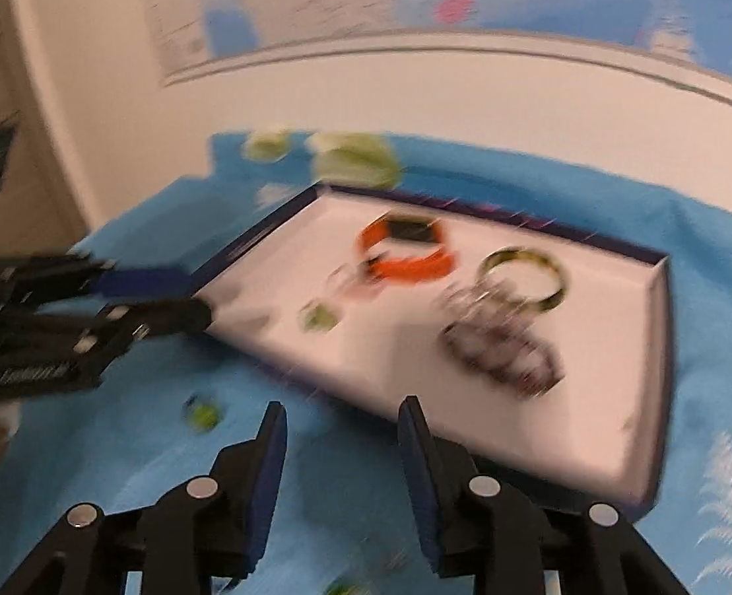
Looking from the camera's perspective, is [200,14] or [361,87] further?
[200,14]

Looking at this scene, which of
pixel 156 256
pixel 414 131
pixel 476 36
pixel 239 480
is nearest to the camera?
pixel 239 480

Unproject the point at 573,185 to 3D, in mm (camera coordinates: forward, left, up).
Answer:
(301, -177, 95)

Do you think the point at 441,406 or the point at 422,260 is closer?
the point at 441,406

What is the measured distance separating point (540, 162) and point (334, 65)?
0.237 meters

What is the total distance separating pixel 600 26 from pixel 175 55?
22.82 inches

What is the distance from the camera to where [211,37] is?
44.5 cm

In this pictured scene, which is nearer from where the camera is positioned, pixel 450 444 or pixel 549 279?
pixel 450 444

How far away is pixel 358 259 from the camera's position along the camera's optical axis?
30.2 cm

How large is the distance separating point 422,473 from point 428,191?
33.6cm

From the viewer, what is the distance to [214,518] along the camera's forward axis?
68 millimetres

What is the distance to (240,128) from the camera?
0.525 m

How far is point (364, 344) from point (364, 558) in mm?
124

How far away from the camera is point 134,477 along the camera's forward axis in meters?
0.178

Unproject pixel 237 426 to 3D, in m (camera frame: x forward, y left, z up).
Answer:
(0.202, 0.068, -0.069)

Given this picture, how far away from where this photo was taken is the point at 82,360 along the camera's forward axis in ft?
0.385

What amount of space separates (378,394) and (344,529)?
75 millimetres

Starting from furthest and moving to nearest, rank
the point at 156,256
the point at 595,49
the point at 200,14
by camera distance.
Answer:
the point at 200,14, the point at 156,256, the point at 595,49

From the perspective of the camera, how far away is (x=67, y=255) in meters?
0.186

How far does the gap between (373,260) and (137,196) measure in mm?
851

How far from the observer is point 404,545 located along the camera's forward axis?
14.5 centimetres

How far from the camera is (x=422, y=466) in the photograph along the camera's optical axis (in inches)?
3.41

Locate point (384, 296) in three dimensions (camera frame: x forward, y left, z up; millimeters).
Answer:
(266, -12, 0)
